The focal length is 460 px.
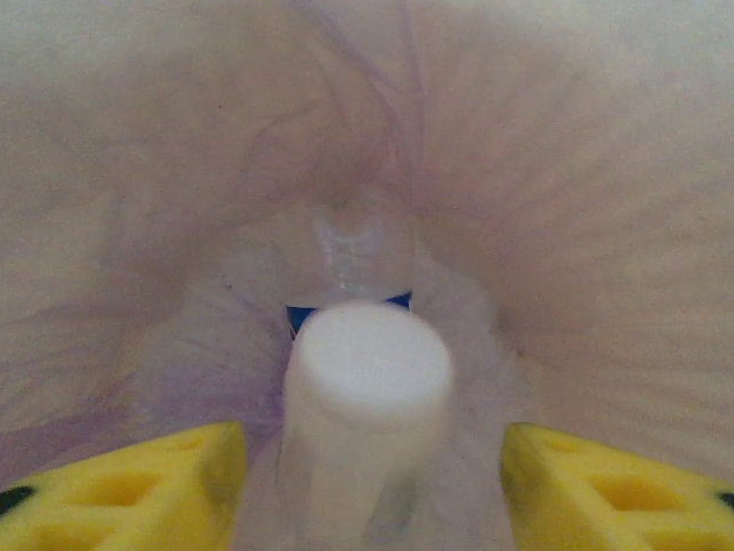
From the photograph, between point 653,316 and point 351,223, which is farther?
point 351,223

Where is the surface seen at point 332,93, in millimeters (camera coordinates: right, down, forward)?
(-10, -53, 132)

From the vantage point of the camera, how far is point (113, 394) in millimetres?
210

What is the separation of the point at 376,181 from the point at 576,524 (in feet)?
0.497

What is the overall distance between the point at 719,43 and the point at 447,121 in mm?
70

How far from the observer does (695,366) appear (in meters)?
0.140

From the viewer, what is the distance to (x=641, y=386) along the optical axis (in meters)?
0.164

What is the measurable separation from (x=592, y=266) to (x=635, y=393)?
0.051m

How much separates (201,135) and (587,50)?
10.9 cm

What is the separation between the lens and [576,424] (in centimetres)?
20.5

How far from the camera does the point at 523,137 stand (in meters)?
0.133

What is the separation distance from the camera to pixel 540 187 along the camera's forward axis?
0.151 metres

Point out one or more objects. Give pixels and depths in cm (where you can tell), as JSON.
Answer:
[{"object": "white-capped bottle", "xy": [365, 402]}, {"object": "bin", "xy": [576, 228], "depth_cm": 15.5}, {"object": "blue-label bottle", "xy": [350, 257], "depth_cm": 21.3}]

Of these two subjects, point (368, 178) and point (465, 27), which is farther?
point (368, 178)

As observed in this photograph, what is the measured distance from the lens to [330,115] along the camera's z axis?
0.473ft

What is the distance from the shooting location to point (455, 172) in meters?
0.167

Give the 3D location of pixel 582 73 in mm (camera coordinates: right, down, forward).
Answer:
(49, -46, 103)

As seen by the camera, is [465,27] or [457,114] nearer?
[465,27]
